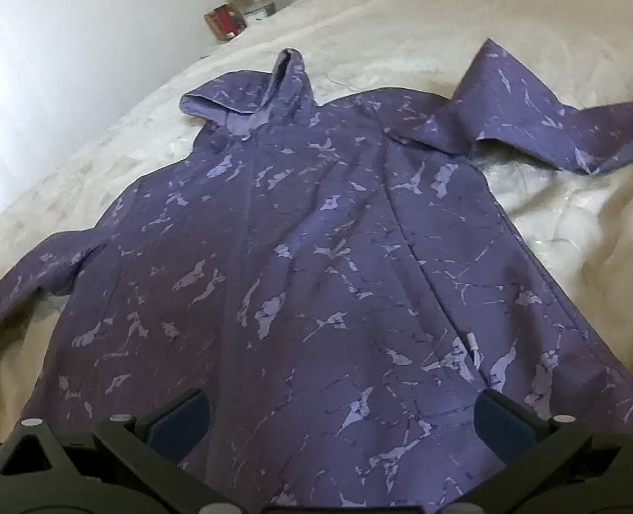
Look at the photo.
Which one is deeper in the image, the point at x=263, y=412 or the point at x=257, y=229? The point at x=257, y=229
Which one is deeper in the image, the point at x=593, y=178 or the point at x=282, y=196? The point at x=282, y=196
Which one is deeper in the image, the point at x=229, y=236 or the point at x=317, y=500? The point at x=229, y=236
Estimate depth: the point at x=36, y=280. ~42.7 cm
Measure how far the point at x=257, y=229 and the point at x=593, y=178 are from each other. ~31.1 cm
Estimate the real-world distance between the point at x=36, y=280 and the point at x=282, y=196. ~32.5 cm
